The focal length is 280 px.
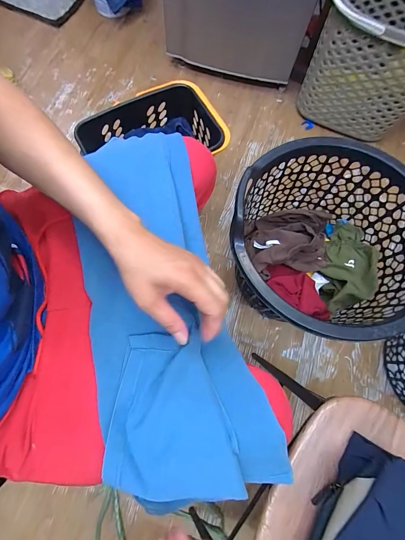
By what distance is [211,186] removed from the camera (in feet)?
1.573

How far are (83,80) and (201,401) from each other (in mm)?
1299

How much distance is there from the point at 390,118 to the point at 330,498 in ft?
3.655

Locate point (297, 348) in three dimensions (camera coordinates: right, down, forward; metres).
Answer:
(0.287, 0.238, 0.870)

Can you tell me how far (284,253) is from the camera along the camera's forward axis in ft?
2.257

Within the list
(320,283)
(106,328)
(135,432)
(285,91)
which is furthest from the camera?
(285,91)

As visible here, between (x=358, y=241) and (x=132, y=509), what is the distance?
94.3cm

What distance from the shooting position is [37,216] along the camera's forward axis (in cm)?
37.5

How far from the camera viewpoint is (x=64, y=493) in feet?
2.442

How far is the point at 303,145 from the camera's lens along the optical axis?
0.665 metres

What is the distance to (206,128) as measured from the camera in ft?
2.461

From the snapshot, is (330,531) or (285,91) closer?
(330,531)

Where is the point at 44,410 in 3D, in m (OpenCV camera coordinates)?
(-0.196, 0.174, 0.335)

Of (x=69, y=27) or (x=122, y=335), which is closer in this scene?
(x=122, y=335)

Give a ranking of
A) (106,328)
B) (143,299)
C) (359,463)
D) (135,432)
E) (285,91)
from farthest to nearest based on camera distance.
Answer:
(285,91) → (359,463) → (106,328) → (135,432) → (143,299)

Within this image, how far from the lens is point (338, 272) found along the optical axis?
2.587 feet

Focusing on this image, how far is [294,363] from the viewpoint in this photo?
857 millimetres

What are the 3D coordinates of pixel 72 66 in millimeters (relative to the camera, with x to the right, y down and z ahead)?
(-528, -825, 1074)

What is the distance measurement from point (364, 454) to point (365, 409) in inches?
2.23

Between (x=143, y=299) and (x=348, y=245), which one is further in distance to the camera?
(x=348, y=245)

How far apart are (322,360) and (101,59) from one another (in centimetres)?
142.3

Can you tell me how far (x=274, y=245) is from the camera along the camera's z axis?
0.705 meters
